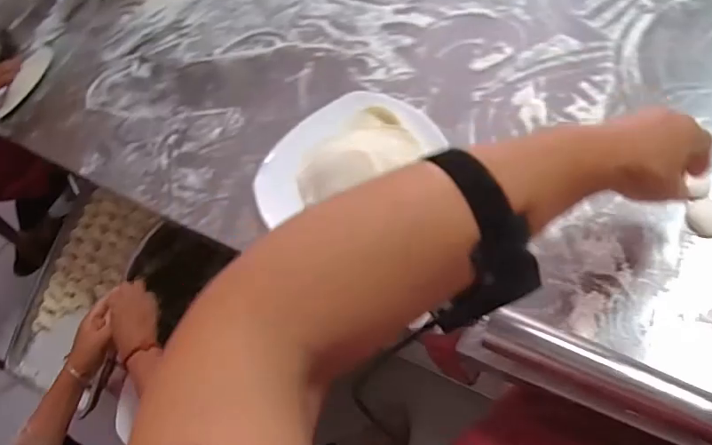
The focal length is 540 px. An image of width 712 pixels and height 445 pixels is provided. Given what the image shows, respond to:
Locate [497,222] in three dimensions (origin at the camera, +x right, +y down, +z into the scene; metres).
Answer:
(0.069, 0.000, 0.259)

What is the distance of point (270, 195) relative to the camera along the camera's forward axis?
523 millimetres

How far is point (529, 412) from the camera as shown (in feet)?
1.397

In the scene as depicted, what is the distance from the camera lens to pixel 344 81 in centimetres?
61.9

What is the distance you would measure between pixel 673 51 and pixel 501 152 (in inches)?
15.86

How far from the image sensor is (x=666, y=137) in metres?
0.297

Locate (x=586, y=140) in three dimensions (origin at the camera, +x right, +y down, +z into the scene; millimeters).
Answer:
(120, -48, 273)

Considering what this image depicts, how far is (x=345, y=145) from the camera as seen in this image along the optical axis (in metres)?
0.521

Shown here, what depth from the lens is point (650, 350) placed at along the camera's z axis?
364mm

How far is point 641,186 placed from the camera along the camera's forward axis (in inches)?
11.95

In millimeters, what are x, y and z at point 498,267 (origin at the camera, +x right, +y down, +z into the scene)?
(74, 23, 275)

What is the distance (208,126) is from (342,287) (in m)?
0.496

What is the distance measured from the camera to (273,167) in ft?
1.786

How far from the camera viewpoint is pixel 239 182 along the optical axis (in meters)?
0.577
